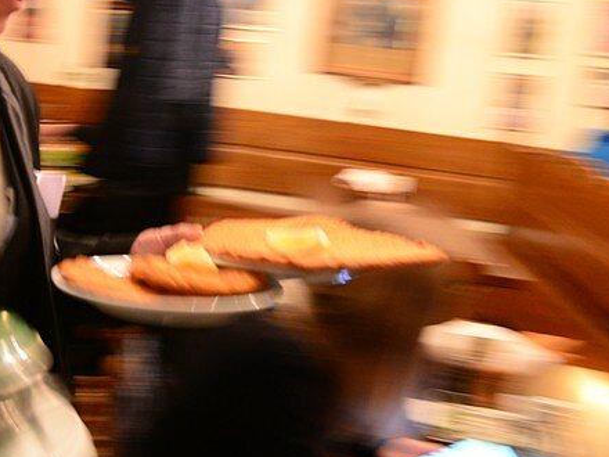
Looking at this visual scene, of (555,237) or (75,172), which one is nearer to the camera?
(75,172)

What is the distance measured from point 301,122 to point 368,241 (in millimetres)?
5530

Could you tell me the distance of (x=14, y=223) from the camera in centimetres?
133

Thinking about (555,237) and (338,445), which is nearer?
(338,445)

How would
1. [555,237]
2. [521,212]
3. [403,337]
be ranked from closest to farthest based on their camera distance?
1. [403,337]
2. [555,237]
3. [521,212]

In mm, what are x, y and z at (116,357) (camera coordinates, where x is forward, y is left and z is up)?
(3740, 770, -530)

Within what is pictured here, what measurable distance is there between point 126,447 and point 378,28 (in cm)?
574

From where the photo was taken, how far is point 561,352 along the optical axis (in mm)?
2983

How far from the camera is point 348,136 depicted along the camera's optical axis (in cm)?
716

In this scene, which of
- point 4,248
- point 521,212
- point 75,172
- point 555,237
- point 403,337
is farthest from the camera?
point 521,212

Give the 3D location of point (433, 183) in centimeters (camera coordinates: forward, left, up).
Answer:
(708, -95, 34)

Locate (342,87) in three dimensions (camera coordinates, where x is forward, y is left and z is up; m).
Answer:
(7.19, -0.28, 1.09)

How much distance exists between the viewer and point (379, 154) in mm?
7185

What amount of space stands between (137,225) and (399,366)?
268 centimetres

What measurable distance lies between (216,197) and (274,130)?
72 centimetres

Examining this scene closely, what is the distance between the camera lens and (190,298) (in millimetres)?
1573

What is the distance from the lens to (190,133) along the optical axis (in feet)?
14.3

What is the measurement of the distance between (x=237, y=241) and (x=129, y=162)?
2.61 meters

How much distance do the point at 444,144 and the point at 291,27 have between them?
58.1 inches

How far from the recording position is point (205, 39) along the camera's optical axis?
439 centimetres

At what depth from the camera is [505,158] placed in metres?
7.12

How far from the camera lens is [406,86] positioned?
23.6 feet
